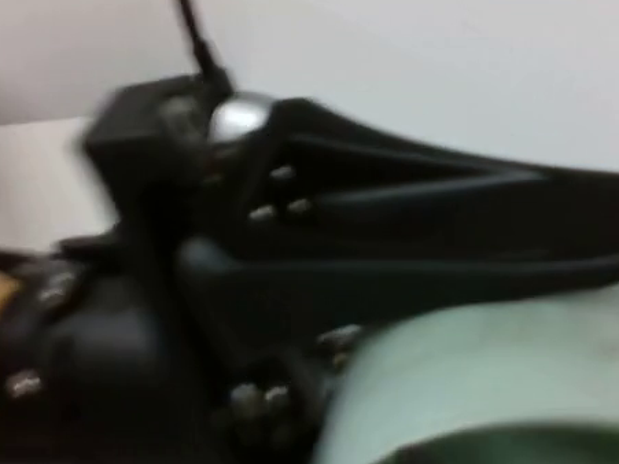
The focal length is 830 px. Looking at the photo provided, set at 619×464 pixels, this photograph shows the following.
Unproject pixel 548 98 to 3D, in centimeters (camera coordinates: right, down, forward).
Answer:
(19.5, -10.9, 68.3)

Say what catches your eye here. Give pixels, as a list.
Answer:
- cup (541, 378)

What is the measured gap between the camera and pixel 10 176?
1.044 metres

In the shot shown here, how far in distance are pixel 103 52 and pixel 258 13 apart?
28.0 centimetres

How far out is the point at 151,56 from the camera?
1299mm

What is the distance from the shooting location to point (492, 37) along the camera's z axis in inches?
28.72

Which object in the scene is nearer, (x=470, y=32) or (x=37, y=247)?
(x=470, y=32)

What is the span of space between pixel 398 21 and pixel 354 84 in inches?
4.62

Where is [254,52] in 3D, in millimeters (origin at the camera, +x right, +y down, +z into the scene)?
(-75, -246, 1158)

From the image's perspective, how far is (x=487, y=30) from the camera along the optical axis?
731mm

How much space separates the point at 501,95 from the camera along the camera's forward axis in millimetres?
732

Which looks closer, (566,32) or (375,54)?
(566,32)

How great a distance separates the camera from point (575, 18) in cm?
64.2

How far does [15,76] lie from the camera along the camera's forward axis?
1.223 meters

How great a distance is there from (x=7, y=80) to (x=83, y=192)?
1.032ft

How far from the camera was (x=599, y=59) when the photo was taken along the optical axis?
2.065ft

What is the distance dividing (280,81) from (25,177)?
13.66 inches

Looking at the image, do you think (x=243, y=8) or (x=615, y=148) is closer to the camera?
(x=615, y=148)
